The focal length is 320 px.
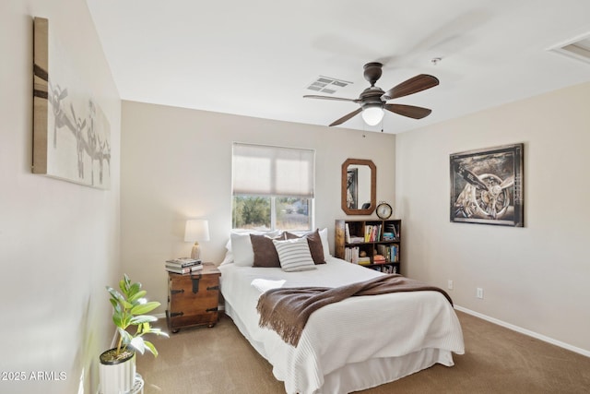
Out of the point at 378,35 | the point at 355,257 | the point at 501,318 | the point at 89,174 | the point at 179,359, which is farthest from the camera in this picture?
the point at 355,257

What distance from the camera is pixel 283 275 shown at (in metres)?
3.29

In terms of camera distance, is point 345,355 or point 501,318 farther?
point 501,318

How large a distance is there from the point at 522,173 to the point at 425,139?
58.3 inches

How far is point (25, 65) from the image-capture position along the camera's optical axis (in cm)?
99

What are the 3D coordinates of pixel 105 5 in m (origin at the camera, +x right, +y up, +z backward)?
(-1.12, 1.14, -1.87)

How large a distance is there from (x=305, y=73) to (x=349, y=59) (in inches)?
17.3

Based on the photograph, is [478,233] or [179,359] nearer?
[179,359]

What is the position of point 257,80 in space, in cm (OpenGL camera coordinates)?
(-35, 110, -299)

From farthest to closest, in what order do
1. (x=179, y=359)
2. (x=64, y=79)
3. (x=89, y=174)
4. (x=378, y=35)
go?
(x=179, y=359)
(x=378, y=35)
(x=89, y=174)
(x=64, y=79)

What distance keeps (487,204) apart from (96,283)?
4052 millimetres

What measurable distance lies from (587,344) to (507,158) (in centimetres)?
196

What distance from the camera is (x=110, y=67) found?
2.71m

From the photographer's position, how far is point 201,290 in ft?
11.0

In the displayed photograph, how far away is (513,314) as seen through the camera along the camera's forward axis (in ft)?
11.6

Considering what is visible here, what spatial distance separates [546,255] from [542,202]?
545 millimetres

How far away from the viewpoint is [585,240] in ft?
9.75

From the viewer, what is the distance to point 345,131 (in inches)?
192

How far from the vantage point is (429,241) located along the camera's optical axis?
4633 mm

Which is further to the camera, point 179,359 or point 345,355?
point 179,359

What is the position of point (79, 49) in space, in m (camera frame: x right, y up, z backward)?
(-1.16, 0.79, -1.69)

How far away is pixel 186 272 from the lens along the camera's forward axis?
3.36 metres

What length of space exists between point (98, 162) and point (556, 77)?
3847 millimetres
